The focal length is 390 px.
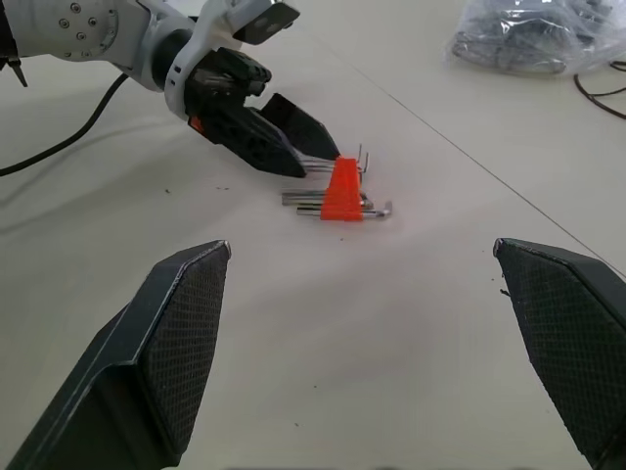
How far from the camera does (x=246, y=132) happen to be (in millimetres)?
267

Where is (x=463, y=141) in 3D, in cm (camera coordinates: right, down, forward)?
(14.2, -8.6, 35.2)

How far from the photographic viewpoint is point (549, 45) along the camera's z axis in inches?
17.39

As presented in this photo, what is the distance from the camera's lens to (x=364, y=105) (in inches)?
15.04

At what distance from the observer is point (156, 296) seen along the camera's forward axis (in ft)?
0.224

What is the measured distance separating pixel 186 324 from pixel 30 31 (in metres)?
0.250

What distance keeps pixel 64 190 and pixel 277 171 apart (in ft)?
0.510

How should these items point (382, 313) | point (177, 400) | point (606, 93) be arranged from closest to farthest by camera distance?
point (177, 400)
point (382, 313)
point (606, 93)

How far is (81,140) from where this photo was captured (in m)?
0.308

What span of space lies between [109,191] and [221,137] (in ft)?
0.298

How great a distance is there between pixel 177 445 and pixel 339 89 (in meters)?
0.383

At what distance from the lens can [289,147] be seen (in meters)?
0.279

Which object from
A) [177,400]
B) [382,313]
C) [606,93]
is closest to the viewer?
[177,400]

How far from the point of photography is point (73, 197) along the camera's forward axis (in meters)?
0.274

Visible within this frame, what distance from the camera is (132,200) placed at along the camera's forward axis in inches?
10.80

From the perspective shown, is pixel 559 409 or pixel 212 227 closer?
pixel 559 409

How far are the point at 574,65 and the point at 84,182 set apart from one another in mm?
536

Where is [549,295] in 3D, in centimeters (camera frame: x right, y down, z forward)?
(4.9, 1.2, 7.8)

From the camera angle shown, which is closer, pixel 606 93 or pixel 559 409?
pixel 559 409

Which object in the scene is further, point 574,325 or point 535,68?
point 535,68

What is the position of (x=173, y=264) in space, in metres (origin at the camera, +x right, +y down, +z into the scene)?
(-0.027, 0.006, 0.077)

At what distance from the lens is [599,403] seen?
0.065 metres
